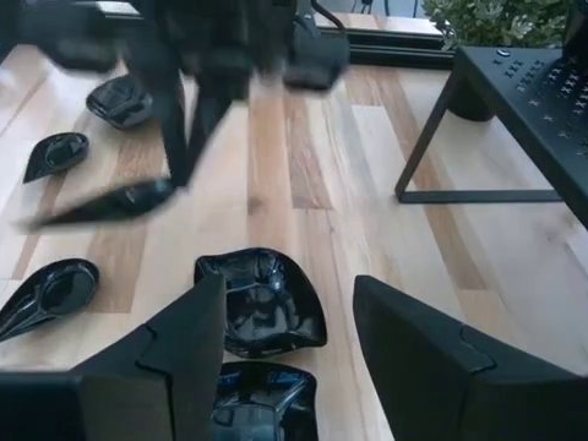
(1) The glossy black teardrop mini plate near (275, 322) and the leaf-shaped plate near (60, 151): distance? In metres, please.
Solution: 0.281
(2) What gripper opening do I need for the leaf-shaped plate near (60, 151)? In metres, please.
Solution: 0.060
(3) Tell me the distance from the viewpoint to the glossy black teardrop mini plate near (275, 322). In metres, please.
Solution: 0.279
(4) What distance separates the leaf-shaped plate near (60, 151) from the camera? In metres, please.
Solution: 0.400
